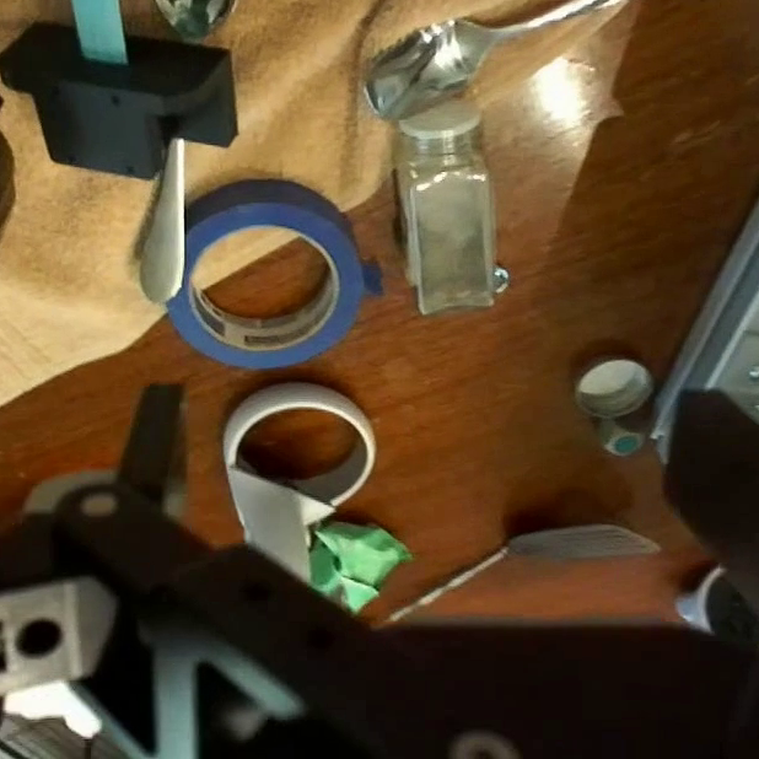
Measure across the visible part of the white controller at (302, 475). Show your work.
True size ~ 9.3 cm
Opposite edges: (224, 431), (346, 500)
Size in the image = sqrt((346 - 224)**2 + (500 - 431)**2) = 140 px
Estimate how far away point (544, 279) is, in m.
0.510
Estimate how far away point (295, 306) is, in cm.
51.8
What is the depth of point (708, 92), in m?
0.447
